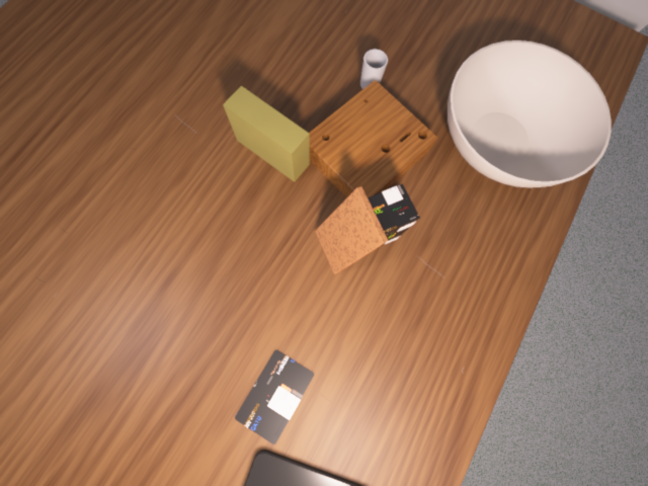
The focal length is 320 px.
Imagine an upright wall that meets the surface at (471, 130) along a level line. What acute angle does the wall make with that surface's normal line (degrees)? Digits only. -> 9
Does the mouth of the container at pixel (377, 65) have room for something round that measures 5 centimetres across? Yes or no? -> no
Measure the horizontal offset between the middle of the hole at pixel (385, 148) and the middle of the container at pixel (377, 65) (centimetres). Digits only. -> 12
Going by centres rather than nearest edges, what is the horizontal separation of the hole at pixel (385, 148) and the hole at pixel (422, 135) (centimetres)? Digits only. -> 5
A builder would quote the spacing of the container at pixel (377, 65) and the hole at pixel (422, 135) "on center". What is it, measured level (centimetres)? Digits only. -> 12
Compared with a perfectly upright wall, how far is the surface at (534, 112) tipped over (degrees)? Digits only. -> 56
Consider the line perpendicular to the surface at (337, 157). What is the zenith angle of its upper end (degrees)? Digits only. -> 0
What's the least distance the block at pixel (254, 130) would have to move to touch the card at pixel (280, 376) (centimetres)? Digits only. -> 21
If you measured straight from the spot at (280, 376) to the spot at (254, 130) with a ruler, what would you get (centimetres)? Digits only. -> 28
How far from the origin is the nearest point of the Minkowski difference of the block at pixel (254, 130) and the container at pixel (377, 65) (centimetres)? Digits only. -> 14
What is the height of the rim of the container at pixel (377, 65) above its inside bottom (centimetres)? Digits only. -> 4
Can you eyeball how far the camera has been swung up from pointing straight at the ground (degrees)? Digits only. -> 14
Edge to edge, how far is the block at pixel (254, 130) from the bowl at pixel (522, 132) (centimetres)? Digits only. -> 17
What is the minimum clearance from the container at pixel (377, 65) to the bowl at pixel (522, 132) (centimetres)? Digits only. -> 9
